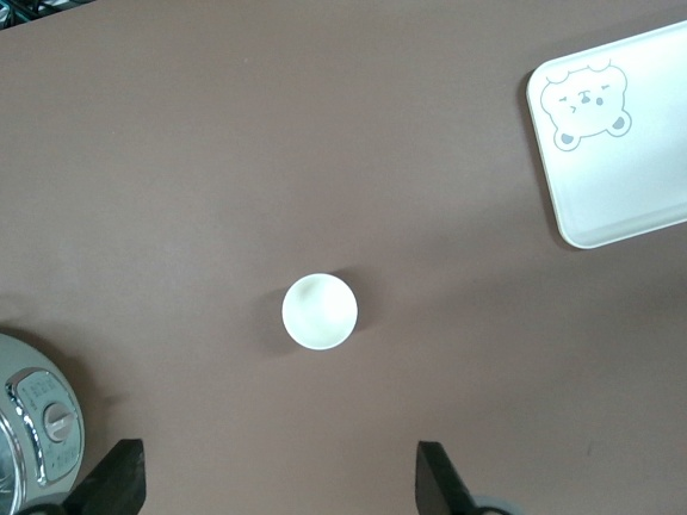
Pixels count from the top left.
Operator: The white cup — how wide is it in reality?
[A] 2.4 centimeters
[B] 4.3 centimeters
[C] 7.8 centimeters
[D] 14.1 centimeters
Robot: C
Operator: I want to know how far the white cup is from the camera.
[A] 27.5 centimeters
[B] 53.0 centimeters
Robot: B
